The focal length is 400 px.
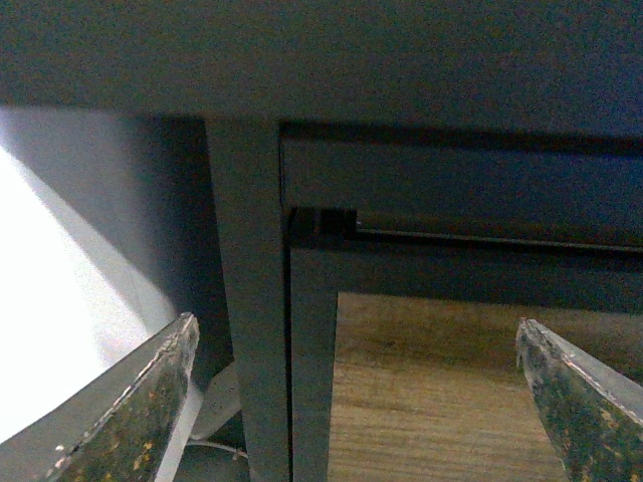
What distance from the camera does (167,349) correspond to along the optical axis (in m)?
0.083

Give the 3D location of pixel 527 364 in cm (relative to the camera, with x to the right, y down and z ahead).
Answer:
(5.0, 2.9, 9.7)

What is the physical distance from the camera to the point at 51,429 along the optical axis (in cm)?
6.3

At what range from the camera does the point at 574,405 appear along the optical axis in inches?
3.18

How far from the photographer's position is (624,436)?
0.069m

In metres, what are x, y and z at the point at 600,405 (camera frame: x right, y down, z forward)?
(0.052, 0.030, 0.074)

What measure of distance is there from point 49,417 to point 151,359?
1.9 centimetres

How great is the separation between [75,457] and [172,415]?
3.0cm

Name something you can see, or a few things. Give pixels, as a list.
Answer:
- thin cable [216, 446]

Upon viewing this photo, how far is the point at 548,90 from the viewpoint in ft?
0.427

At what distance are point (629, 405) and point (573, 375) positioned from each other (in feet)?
0.037

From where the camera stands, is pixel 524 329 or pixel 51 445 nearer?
pixel 51 445

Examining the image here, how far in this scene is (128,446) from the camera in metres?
0.072

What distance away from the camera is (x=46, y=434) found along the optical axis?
2.43 inches

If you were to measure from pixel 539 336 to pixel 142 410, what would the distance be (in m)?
0.087

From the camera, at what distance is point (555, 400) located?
0.282ft
